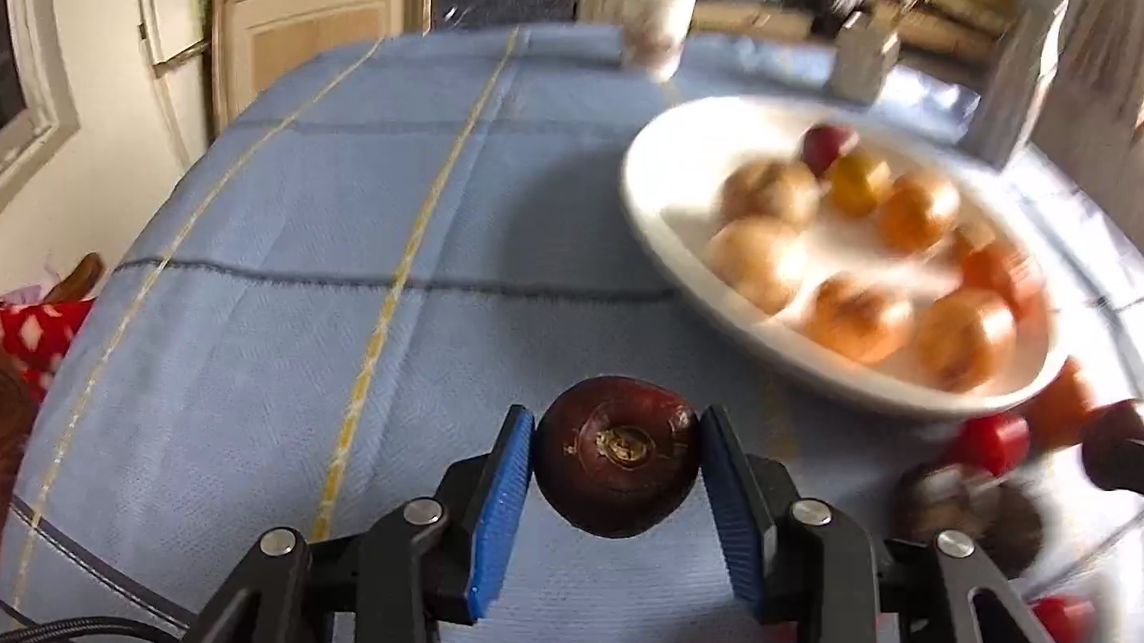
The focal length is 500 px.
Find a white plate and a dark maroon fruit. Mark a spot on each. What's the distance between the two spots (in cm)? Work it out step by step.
White plate: pixel (678, 161), depth ~ 26.6 cm
Dark maroon fruit: pixel (615, 448), depth ~ 10.8 cm
Offset in the image plane ~ 11.5 cm
Depth offset = 26.6 - 10.8 = 15.8 cm
Total distance = sqrt(offset in the image plane**2 + depth offset**2) = sqrt(11.5**2 + 15.8**2) = 19.5 cm
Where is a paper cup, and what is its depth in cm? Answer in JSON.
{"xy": [655, 9], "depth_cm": 38.3}
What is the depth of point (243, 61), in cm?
92.3
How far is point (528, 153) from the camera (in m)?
0.304
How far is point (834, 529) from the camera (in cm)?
7.1
